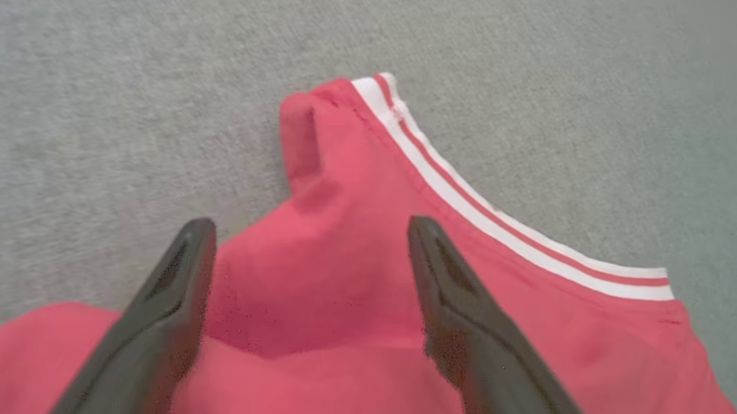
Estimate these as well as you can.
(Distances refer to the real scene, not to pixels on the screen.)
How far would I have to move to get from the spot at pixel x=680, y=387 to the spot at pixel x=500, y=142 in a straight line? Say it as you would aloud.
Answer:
Twelve centimetres
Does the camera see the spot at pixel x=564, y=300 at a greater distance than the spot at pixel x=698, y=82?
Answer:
No
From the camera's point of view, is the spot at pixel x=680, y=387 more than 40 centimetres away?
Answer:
No
